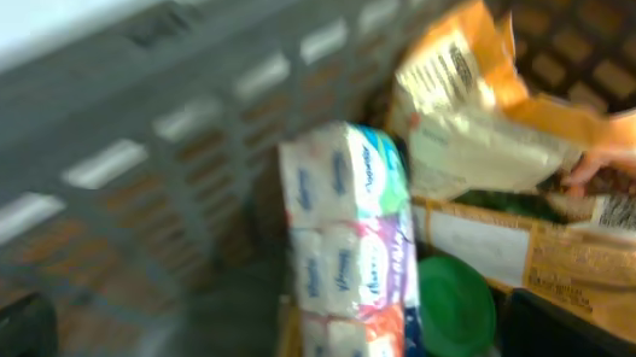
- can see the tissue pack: Yes.
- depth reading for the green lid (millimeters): 257
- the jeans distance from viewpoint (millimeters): No jeans visible.
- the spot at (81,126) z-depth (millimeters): 121
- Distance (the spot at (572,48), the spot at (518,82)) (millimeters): 68
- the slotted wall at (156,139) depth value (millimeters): 149
